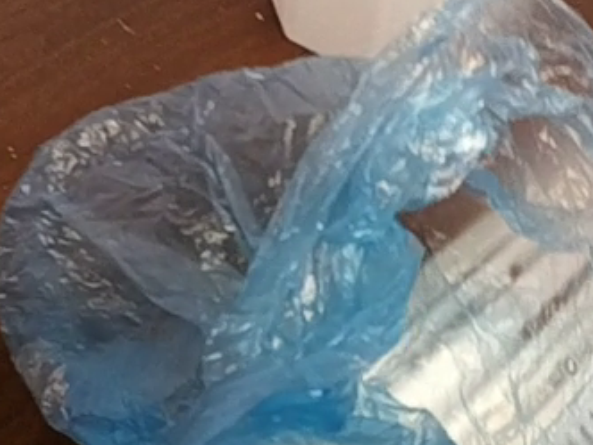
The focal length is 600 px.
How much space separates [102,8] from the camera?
15.01 inches

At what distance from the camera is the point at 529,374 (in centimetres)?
29.1

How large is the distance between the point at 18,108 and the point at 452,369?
0.287 m

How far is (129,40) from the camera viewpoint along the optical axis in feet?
1.211

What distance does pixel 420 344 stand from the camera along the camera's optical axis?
0.287 metres

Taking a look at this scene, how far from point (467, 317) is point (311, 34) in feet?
0.655

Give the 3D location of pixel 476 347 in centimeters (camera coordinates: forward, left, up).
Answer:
(29.2, -9.2, -6.3)

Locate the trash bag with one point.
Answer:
[363, 376]

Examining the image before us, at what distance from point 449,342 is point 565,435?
8.2 cm

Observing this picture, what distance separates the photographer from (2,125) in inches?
12.83

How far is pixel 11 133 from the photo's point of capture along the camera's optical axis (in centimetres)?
32.4

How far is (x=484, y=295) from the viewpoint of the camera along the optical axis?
305 millimetres

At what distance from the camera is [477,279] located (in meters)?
0.309

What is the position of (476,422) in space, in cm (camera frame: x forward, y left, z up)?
(27.5, -8.9, -9.7)
